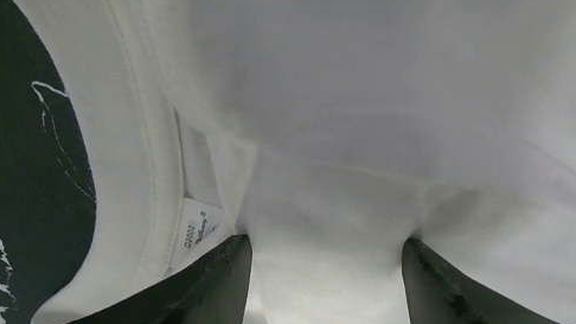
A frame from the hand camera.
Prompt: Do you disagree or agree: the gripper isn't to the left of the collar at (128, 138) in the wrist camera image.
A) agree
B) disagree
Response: A

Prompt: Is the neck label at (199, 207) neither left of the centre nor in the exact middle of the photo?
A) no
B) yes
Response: A

